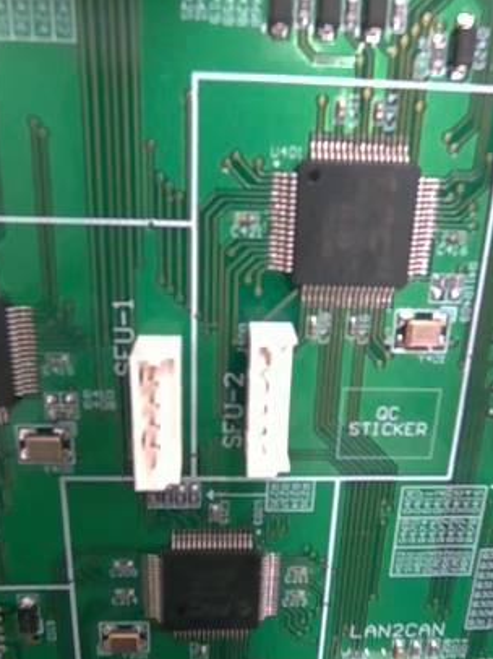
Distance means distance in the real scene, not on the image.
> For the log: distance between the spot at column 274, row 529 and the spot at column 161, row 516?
1.1 centimetres
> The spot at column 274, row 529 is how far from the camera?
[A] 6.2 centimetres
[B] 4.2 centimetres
[A] 6.2 centimetres
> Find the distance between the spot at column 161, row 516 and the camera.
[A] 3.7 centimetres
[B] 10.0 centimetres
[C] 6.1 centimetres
[C] 6.1 centimetres
